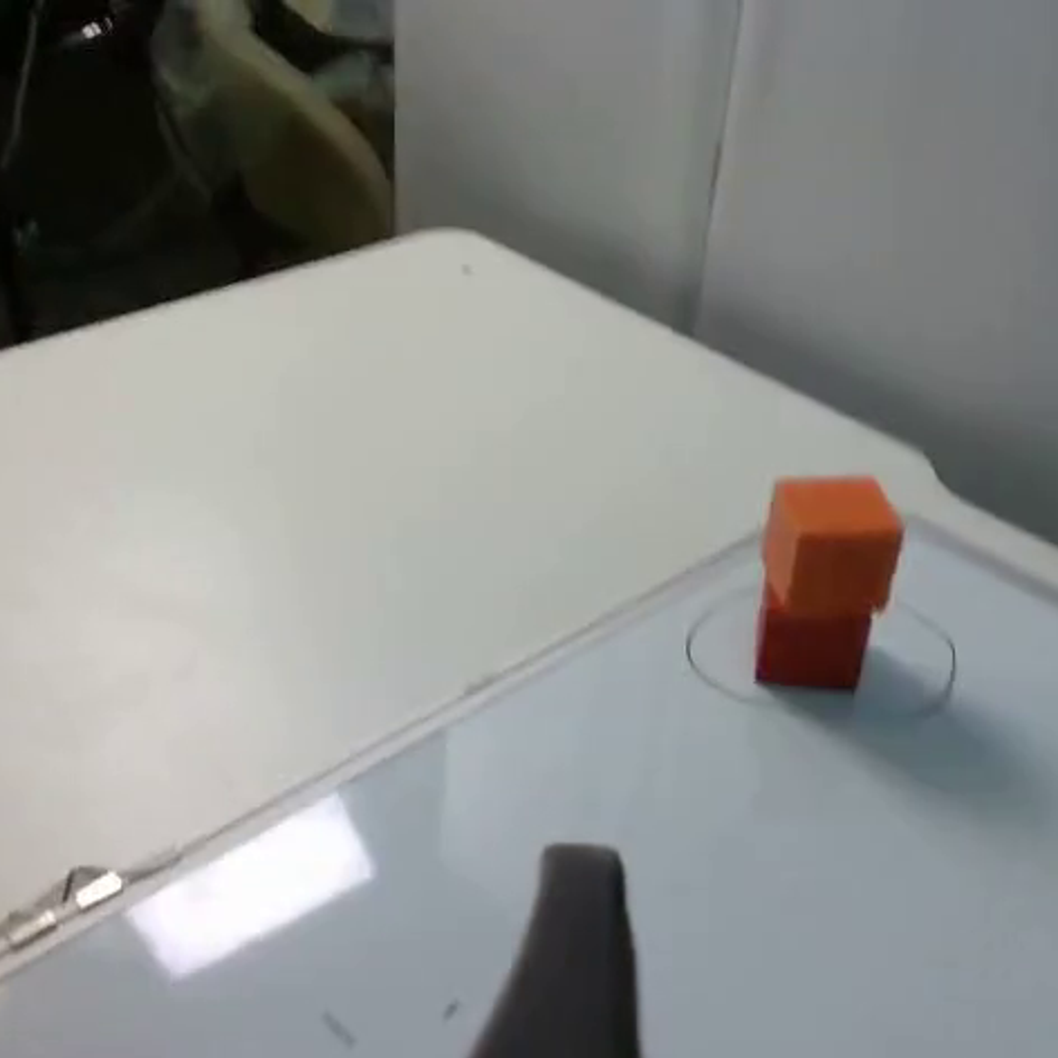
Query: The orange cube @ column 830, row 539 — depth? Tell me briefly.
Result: Close to 61.6 cm.
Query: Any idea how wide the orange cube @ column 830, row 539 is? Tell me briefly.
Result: roughly 6.4 cm
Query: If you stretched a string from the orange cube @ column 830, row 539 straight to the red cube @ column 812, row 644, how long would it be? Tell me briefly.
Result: 6.4 cm
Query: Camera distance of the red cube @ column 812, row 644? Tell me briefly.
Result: Approximately 65.7 cm.
